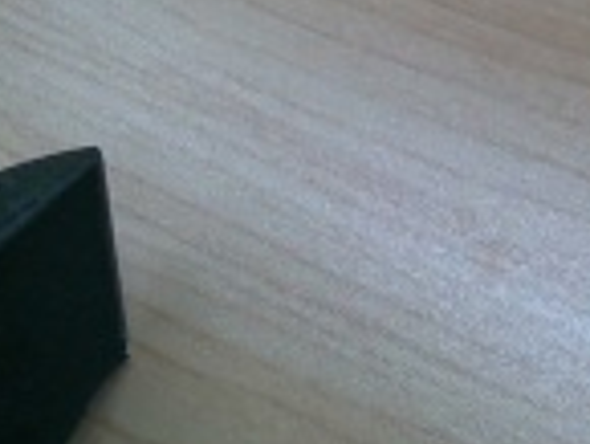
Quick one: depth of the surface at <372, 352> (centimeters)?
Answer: Roughly 10.0 centimetres
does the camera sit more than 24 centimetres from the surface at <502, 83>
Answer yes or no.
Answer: No
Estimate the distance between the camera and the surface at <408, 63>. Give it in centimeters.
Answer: Roughly 11.2 centimetres
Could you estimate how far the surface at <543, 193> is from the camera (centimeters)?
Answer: Roughly 10.2 centimetres
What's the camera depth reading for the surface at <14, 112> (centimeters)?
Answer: Roughly 11.9 centimetres
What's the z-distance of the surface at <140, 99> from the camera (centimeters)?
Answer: Roughly 11.7 centimetres
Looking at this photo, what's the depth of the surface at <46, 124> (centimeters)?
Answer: Roughly 11.8 centimetres
